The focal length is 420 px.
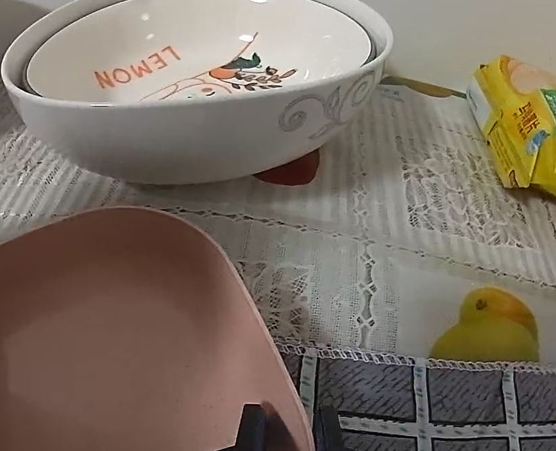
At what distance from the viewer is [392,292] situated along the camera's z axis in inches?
6.37

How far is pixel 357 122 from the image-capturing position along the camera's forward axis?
9.97 inches

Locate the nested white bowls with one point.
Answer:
[199, 80]

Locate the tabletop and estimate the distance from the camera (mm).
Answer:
(349, 229), 187 mm

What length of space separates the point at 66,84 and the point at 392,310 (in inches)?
8.21

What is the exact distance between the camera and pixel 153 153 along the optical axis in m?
0.151

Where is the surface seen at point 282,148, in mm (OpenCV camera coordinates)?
(1, -30, 164)

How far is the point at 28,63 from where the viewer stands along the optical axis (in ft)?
0.591

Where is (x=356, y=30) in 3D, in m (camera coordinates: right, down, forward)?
(0.042, -0.112, 0.215)

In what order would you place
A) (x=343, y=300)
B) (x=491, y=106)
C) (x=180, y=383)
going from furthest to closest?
(x=491, y=106) > (x=343, y=300) > (x=180, y=383)

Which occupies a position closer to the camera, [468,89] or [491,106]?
[491,106]

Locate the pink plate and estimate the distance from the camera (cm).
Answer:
(91, 365), 13.2 cm

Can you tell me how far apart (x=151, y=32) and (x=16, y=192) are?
137 mm

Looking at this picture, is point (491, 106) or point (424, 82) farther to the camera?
point (424, 82)

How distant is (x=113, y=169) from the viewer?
0.164 m

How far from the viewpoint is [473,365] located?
0.143 meters

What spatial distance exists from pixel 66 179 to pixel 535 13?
344 mm

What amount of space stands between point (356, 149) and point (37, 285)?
0.176 meters

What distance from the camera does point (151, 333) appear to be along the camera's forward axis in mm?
140

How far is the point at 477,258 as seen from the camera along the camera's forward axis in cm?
18.8
